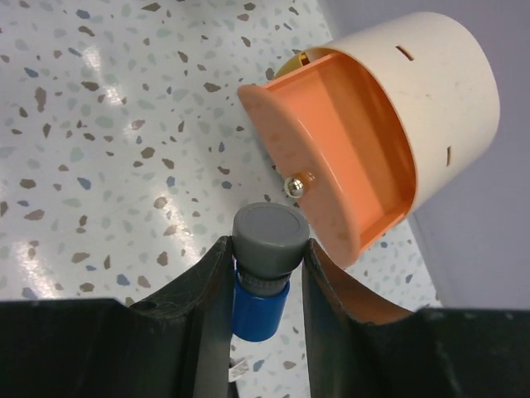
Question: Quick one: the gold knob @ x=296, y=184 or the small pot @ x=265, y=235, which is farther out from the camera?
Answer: Looks like the gold knob.

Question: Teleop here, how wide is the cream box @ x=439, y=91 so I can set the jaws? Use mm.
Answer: Around 189 mm, I'd say.

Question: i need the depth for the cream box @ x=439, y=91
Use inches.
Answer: The depth is 12.7 in.

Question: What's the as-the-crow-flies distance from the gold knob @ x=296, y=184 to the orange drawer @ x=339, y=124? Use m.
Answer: I get 0.105 m.

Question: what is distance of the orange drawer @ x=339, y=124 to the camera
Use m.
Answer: It's about 0.362 m away.

